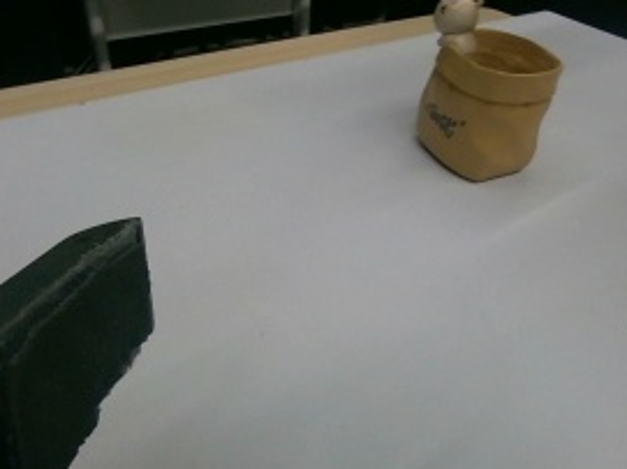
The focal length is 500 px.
**Question:** Give your best guess for how wide the tan sack-shaped pot is.
**Answer:** Probably around 7.7 cm.

**Question:** Is it the tan sack-shaped pot or the white tabletop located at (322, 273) that's farther from the camera?
**Answer:** The farther one is the tan sack-shaped pot.

**Question:** distance between the white tabletop and the tan sack-shaped pot located at (487, 100)?
**Answer:** Looks like 14.1 cm.

